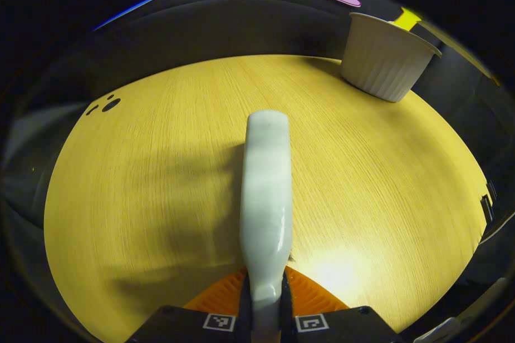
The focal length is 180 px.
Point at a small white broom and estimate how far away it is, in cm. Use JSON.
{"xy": [267, 193], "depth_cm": 11.4}
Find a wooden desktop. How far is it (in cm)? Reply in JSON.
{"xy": [141, 170], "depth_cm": 17.6}
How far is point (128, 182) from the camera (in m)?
0.170
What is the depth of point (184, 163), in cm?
18.1
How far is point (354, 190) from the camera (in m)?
0.171
